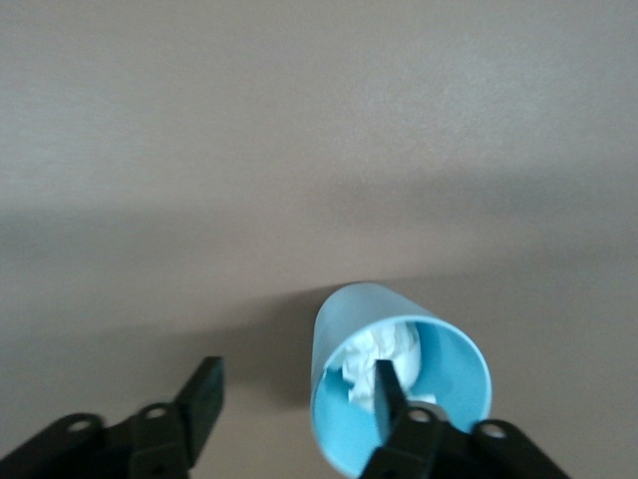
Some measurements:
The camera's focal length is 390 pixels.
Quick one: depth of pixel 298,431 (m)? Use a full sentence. The distance from the camera to pixel 298,431 is 0.249 m.
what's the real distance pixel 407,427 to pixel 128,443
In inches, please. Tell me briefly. Straight-line distance, pixel 407,427 to pixel 128,443: 3.0 in.
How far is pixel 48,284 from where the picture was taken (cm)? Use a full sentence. Looking through the camera, pixel 48,284 is about 21.4 cm away.
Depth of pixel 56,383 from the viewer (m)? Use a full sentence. Pixel 56,383 lies at roughly 0.225 m from the camera.
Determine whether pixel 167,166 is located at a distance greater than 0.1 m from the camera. yes
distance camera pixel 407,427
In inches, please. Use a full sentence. The camera sees pixel 407,427 at a depth of 4.2 in.
